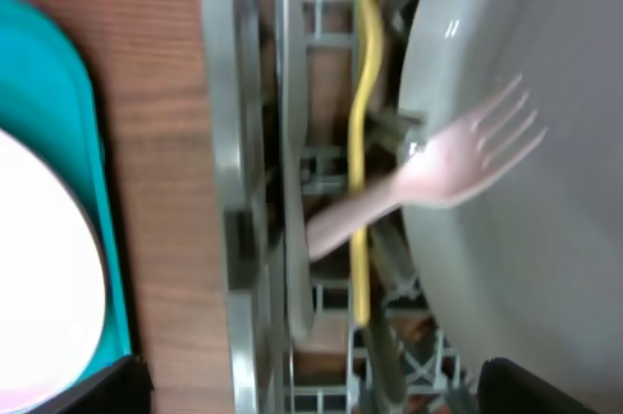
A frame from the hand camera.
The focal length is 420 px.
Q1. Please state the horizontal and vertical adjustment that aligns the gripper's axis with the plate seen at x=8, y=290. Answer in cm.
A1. 18.2 to the left / 6.5 down

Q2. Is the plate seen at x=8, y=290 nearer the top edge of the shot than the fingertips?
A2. yes

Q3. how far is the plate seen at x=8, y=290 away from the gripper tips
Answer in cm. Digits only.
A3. 23.5

